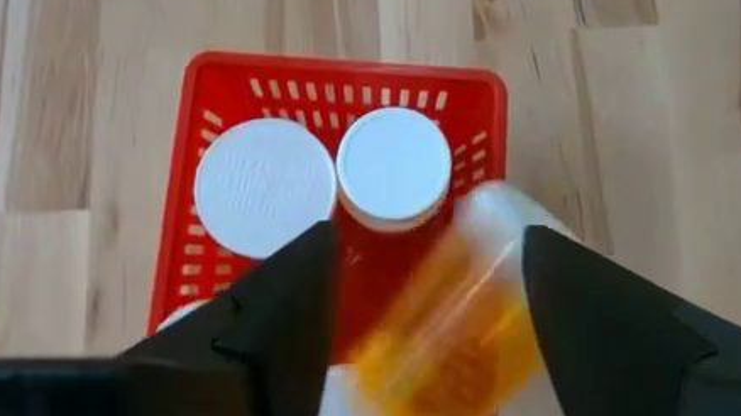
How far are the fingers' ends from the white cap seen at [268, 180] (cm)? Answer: 8.2
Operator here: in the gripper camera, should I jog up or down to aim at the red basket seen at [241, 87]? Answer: up
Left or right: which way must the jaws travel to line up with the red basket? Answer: left
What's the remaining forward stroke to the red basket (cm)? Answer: 10.6
